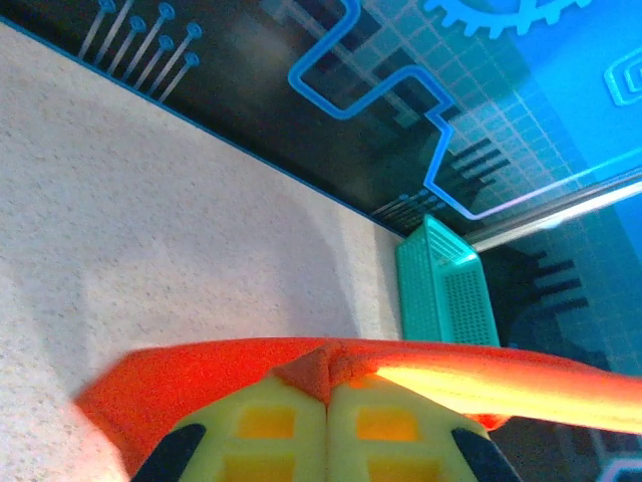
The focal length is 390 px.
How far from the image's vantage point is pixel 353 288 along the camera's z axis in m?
0.742

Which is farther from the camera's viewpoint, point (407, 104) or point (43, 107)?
point (407, 104)

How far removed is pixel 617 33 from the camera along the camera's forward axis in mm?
526

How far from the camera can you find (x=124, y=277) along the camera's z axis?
0.440m

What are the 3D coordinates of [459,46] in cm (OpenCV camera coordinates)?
(19.1, -26.6, 53.3)

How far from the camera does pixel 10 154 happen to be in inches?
15.78

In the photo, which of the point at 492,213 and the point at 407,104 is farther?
the point at 492,213

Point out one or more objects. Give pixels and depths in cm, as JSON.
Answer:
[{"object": "basket", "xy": [446, 291], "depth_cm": 98.8}]

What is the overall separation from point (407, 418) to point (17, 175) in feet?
1.564

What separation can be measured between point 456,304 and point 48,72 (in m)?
0.902

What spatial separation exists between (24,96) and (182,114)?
207mm

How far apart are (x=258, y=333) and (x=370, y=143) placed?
379 millimetres

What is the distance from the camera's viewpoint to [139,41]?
0.497 m

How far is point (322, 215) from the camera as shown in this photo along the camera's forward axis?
0.754m

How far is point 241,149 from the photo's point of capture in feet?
2.177

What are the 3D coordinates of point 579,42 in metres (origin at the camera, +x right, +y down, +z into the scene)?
(0.358, -0.274, 0.535)

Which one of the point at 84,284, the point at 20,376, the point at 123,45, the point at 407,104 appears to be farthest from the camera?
the point at 407,104

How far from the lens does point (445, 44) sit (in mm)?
528
